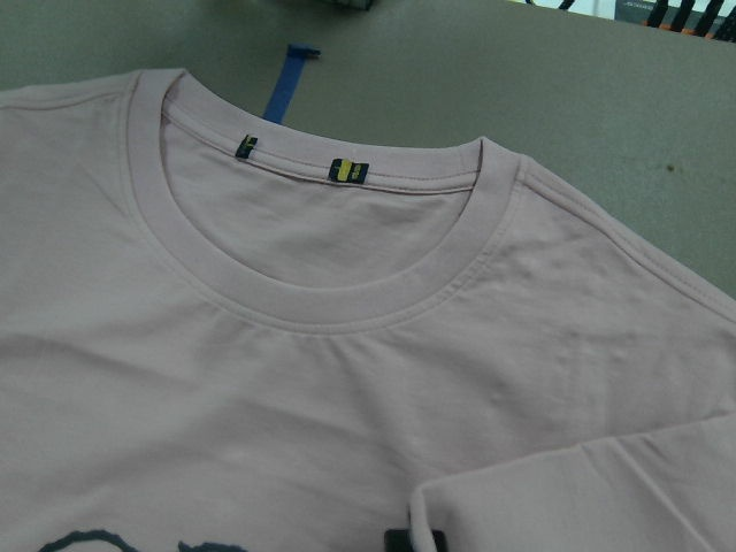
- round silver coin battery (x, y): can't see any round silver coin battery
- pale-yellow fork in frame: 0
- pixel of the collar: (335,304)
